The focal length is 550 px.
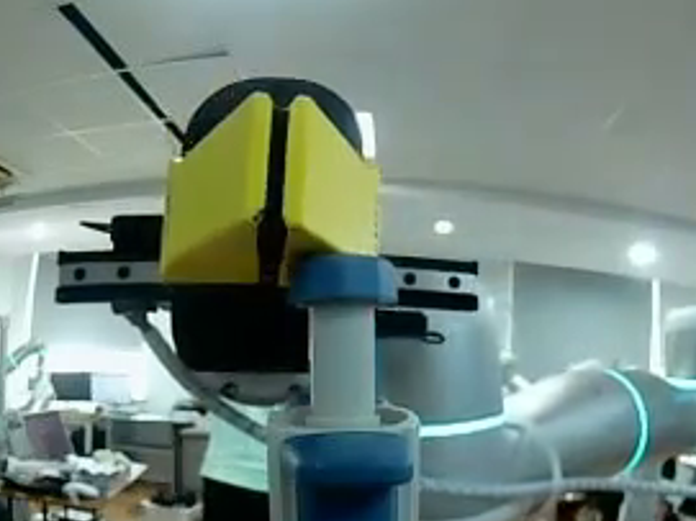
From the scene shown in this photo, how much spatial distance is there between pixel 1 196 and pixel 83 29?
2.622 metres

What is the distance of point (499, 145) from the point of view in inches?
127.22

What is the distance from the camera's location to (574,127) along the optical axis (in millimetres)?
2844

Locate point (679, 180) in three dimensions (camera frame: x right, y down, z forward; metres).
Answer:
(2.166, -0.677, 3.164)

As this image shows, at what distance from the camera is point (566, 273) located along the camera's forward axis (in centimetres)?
540.0

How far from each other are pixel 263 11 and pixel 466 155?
1749 mm

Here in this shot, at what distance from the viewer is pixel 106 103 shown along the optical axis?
278.4cm

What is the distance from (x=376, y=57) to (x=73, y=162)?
2314 mm

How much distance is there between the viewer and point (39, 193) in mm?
3994

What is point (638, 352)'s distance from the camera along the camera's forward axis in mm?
5180

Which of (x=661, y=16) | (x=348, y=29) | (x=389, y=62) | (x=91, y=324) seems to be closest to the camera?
(x=661, y=16)

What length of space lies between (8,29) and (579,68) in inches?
98.51

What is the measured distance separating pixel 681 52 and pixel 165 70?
7.641ft

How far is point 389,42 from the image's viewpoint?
2.304 m

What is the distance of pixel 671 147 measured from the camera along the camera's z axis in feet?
9.108

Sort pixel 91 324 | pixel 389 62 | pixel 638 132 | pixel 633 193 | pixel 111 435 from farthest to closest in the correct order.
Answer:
1. pixel 91 324
2. pixel 111 435
3. pixel 633 193
4. pixel 638 132
5. pixel 389 62

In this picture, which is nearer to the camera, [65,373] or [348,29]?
[348,29]

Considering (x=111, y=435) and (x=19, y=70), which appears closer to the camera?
(x=19, y=70)

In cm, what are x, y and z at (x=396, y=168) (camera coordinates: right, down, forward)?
(33.4, -65.6, 377.8)

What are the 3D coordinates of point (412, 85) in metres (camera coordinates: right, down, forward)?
(0.315, -0.902, 2.666)

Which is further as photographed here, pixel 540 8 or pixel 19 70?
pixel 19 70

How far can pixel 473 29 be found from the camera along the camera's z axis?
2.138 m

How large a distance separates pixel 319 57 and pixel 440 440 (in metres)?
2.416
